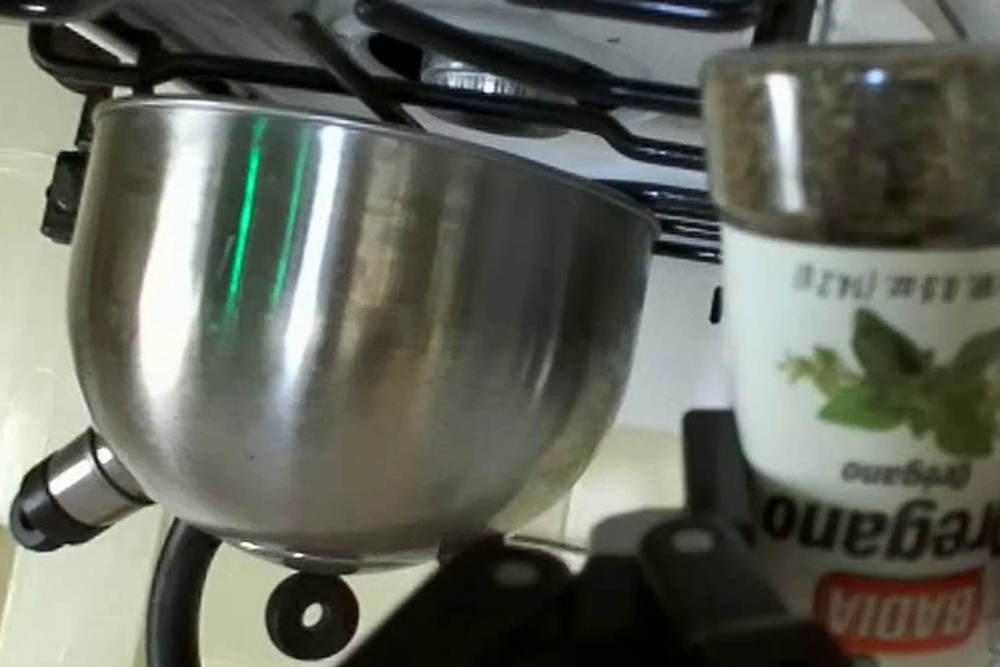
**Is the metal utensil at [354, 295] small enough across to fit a 7 cm opening?**
no

**How much distance separates the camera from the spice bottle at [880, 143]? Roughly is fine.**
around 13 cm

**Estimate, in the real 3D scene, the distance from the spice bottle at [880, 143] to the metal utensil at [354, 295]. Roughly is fine.**
around 24 cm

